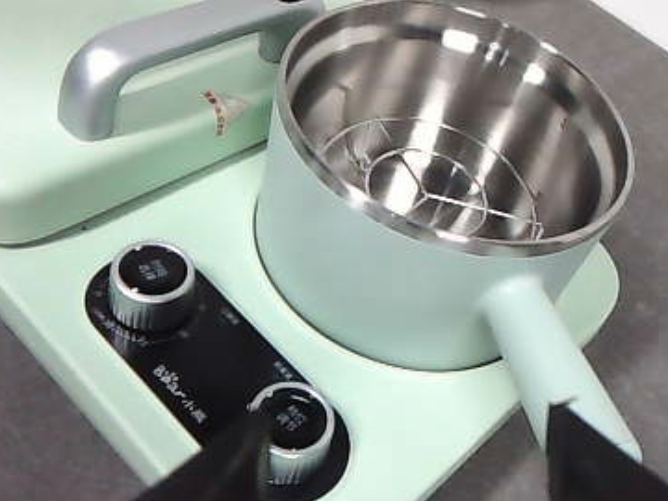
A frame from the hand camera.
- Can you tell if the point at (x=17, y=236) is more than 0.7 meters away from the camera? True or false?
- False
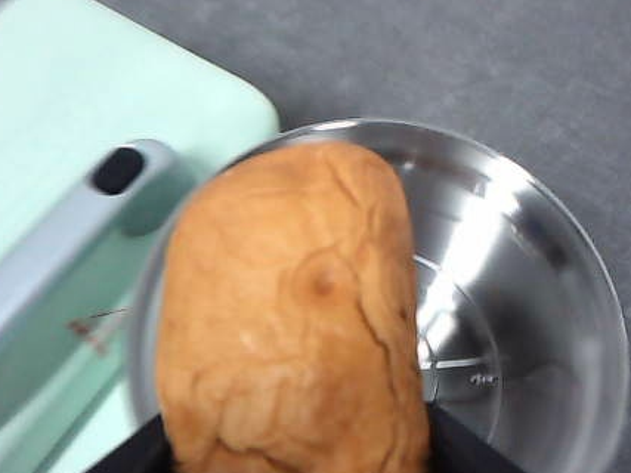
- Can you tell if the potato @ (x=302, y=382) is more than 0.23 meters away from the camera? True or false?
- False
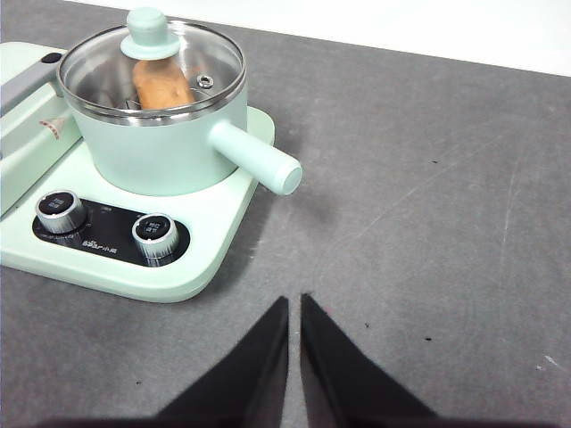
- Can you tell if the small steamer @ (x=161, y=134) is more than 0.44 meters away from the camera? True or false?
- False
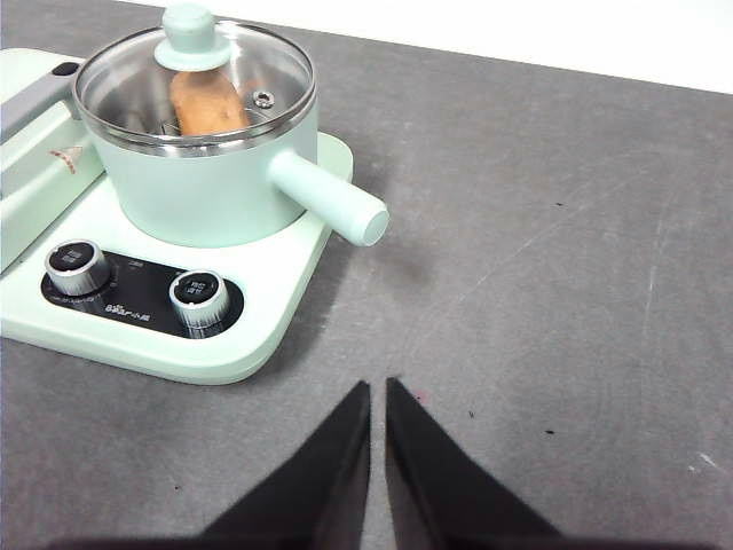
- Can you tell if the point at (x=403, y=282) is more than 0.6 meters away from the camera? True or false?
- False
